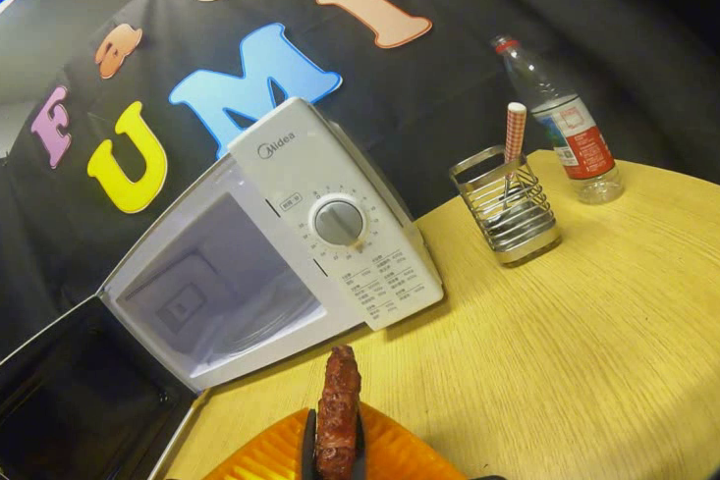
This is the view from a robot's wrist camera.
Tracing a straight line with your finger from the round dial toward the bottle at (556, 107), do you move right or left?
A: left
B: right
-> B: right
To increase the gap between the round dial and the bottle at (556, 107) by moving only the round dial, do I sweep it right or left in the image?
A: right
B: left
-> B: left
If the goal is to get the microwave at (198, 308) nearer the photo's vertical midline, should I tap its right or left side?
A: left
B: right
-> A: left
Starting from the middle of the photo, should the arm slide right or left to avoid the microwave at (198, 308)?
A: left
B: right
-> B: right
